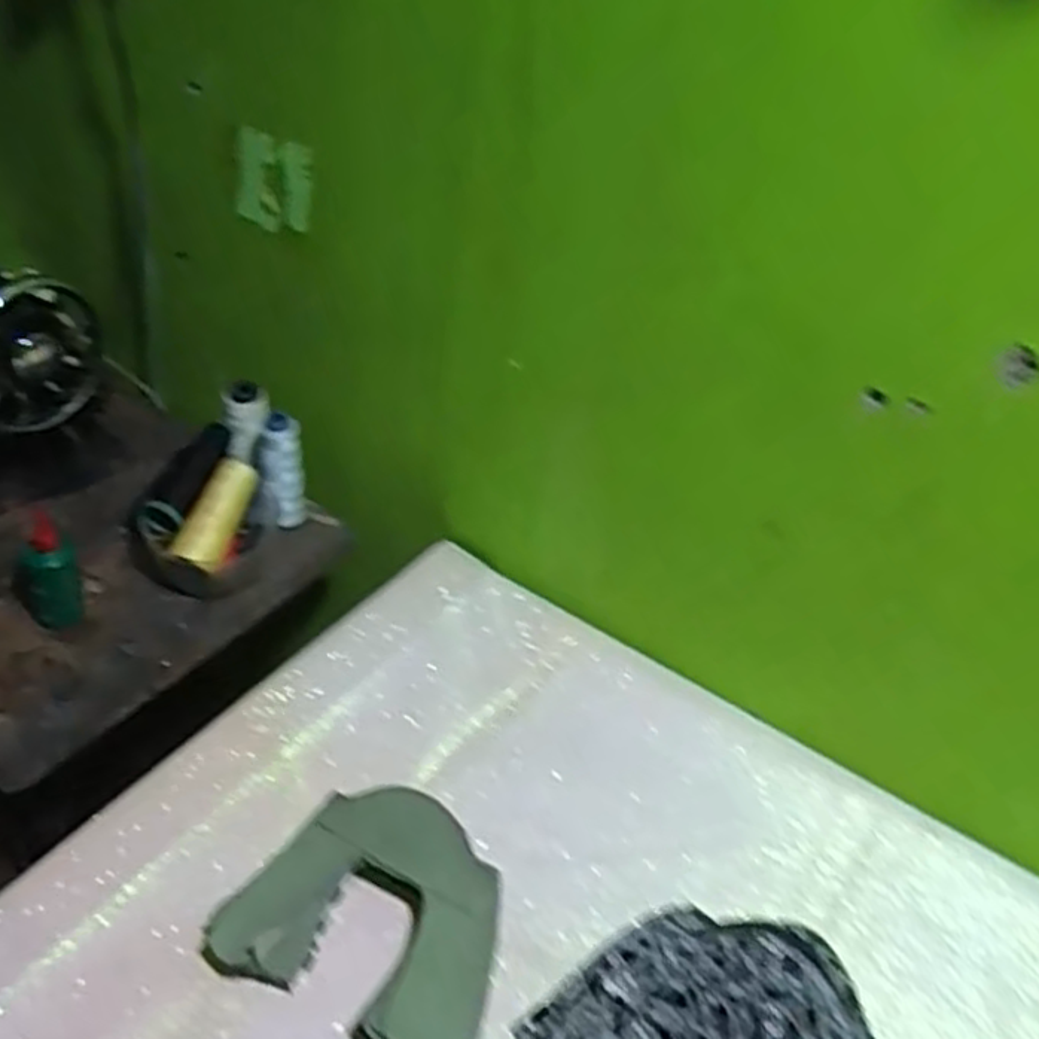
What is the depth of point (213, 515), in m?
0.846
